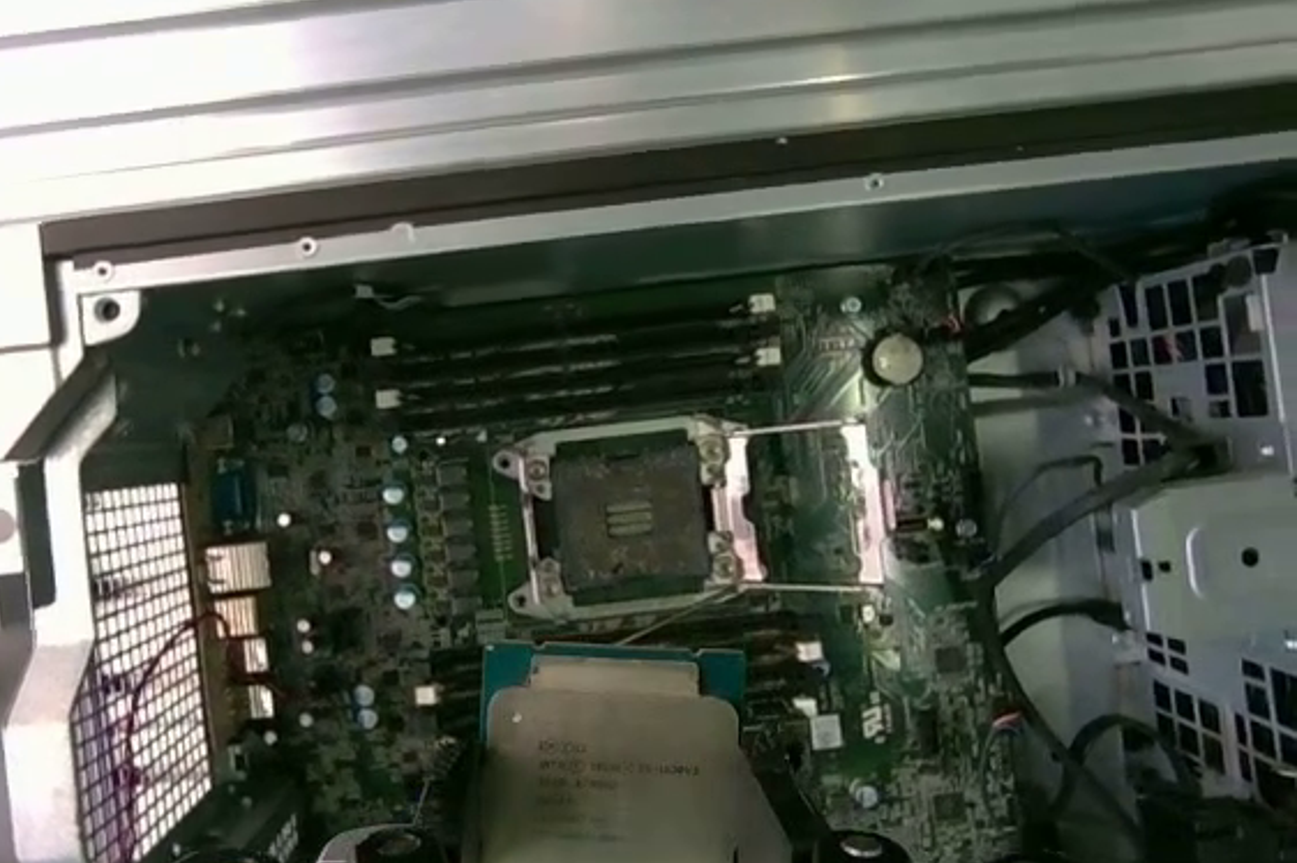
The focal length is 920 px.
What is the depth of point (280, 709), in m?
0.36
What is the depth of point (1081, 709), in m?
0.38
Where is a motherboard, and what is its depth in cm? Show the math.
Position in the image: (730, 464)
Edges: (257, 604), (967, 570)
Size in the image = √((967 - 257)² + (604 - 570)²) = 711 px
Actual size ≈ 28.2 cm
Distance from the camera = focal length × actual size / size in the image = 920 × 28.2 / 711 = 36.5 cm
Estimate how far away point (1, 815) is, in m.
0.38
